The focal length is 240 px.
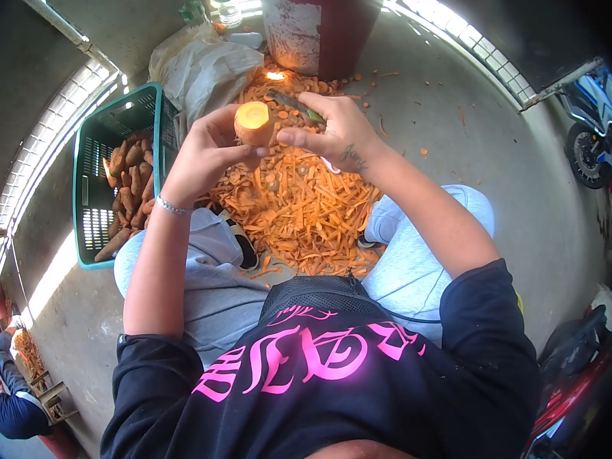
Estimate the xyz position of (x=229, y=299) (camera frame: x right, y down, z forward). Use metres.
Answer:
(-0.129, 0.120, 0.373)

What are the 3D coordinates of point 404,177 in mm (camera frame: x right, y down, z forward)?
(116, -60, 254)

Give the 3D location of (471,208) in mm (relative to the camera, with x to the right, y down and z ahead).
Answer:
(274, -35, 316)

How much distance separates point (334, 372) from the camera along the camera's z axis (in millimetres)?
197

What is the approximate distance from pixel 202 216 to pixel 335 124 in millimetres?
455

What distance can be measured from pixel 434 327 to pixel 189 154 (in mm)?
447

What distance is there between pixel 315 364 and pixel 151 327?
0.21 metres

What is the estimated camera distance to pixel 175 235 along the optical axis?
0.779ft

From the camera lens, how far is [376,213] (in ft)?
2.15

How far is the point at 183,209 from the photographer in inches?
9.47

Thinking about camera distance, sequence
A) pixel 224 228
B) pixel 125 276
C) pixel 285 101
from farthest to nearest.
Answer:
pixel 224 228, pixel 125 276, pixel 285 101

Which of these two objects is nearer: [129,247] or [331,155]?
[331,155]

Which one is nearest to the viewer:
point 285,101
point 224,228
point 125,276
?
point 285,101

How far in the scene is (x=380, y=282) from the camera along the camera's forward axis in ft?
1.37

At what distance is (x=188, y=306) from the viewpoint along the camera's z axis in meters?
0.33

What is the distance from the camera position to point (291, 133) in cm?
21.8

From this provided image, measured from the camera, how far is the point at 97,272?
0.71 meters

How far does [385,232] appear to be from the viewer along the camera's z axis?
2.001 ft

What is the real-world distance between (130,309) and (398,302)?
16.39 inches

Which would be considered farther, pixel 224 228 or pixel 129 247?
pixel 224 228

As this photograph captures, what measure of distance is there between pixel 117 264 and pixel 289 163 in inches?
19.64

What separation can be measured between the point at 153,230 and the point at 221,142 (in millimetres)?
138

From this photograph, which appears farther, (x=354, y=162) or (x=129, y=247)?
(x=129, y=247)
